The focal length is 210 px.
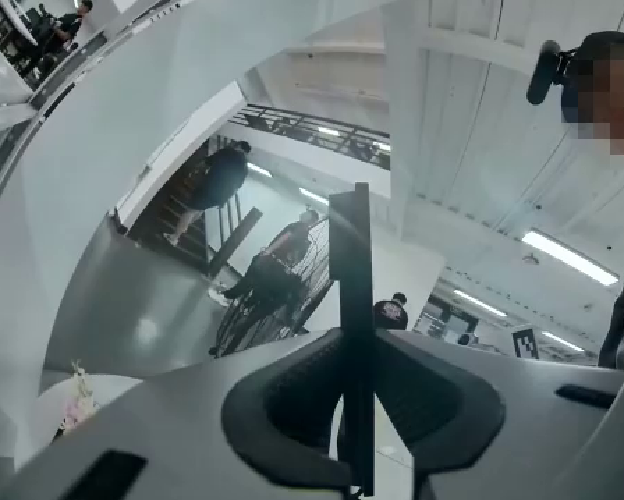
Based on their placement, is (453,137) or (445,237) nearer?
(453,137)

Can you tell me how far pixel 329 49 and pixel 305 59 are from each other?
40.81 inches

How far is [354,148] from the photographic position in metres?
3.60

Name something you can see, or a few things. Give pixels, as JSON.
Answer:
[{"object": "handset", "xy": [357, 286]}]

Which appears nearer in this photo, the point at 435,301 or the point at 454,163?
the point at 454,163

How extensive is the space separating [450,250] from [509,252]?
1.10m

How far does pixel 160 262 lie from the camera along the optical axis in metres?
2.44

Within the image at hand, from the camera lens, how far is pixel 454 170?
5.894 ft

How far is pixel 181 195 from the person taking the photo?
311.6cm

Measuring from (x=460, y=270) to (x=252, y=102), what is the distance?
7185mm

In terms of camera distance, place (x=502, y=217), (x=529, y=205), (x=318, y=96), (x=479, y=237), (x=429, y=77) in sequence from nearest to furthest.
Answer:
(x=429, y=77) → (x=529, y=205) → (x=502, y=217) → (x=479, y=237) → (x=318, y=96)

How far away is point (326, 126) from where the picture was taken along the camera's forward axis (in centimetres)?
390.7

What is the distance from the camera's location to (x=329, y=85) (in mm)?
5095

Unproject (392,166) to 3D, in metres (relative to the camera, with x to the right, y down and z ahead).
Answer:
(0.873, -0.929, 2.093)

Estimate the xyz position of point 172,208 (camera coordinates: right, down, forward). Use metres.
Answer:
(-2.060, -0.552, 2.854)

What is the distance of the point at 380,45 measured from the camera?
3.22 meters

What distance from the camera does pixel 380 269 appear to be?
11.577 ft

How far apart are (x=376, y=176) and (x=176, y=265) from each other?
9.907ft
